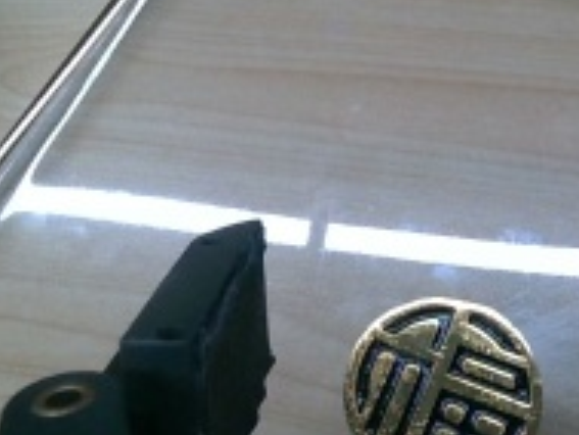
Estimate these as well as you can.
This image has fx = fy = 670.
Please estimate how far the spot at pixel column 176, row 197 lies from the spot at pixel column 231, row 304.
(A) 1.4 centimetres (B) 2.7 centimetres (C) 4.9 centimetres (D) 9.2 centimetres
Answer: (D) 9.2 centimetres
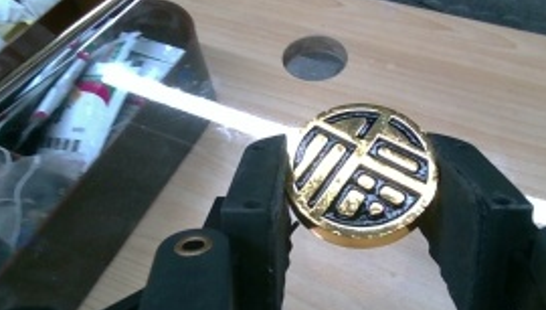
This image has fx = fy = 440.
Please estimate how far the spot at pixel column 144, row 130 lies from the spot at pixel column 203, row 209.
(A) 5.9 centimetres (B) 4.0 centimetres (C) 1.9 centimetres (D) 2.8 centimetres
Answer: (A) 5.9 centimetres
